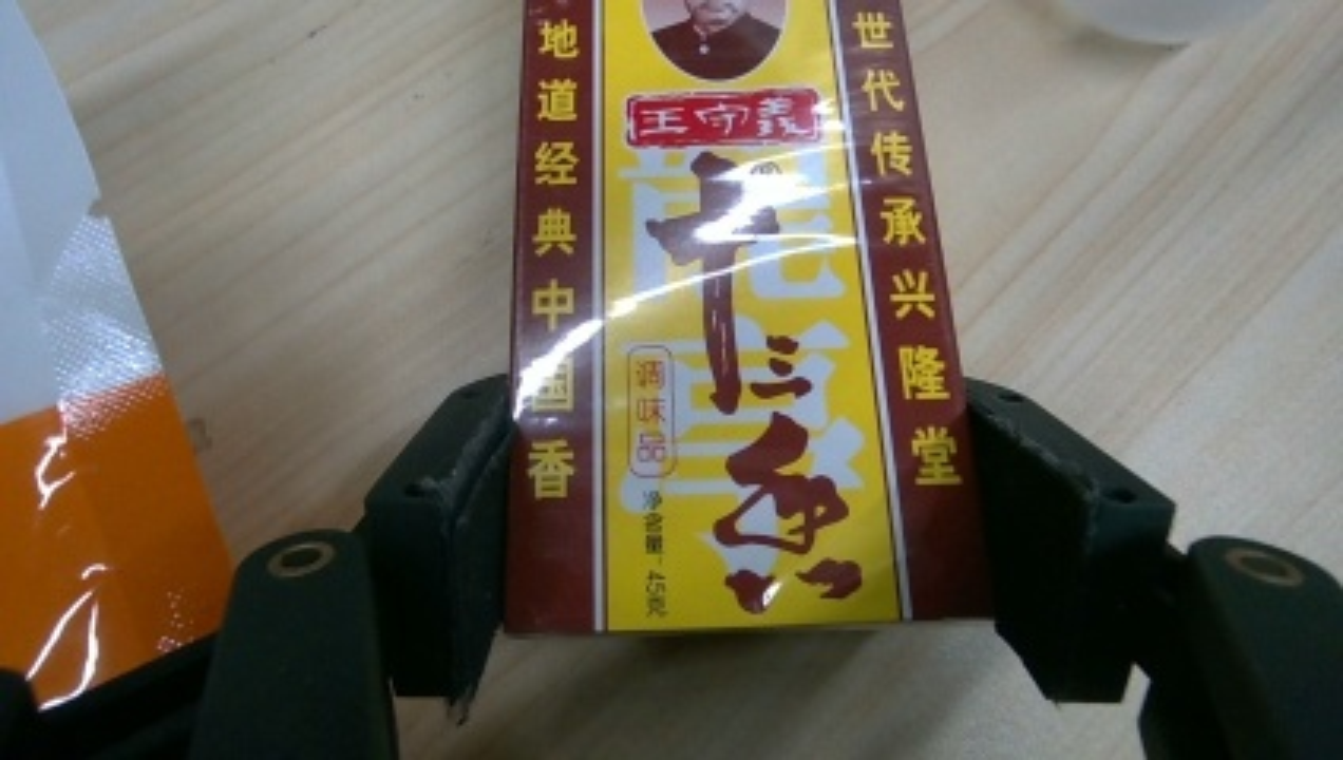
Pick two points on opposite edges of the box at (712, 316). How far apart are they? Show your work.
Physical size ≈ 5.3 cm
Endpoints: (514, 316), (951, 316)
Size in pixels = 951 - 514 = 437 px
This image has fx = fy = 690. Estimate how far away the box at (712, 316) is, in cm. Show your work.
Depth = focal length × physical size / size in pixels = 690 × 5.3 / 437 = 8.4 cm
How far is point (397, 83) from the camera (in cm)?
13.1
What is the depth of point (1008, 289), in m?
0.118
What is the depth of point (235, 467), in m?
0.110
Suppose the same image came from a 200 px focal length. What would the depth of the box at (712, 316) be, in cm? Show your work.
Depth = focal length × physical size / size in pixels = 200 × 5.3 / 437 = 2.4 cm
